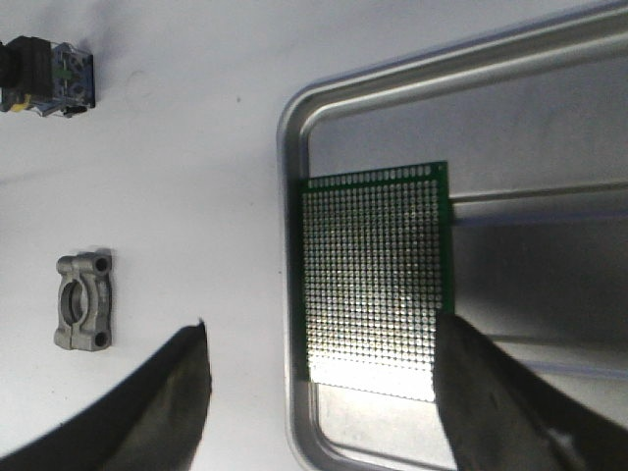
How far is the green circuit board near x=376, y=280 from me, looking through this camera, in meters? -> 0.173 meters.
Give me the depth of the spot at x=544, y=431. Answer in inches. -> 2.7 inches.
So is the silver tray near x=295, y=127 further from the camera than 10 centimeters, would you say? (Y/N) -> Y.
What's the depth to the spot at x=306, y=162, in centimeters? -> 19.2 centimeters.
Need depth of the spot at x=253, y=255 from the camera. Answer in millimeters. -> 212 millimeters.
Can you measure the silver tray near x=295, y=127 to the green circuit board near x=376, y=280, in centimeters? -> 6.8 centimeters.
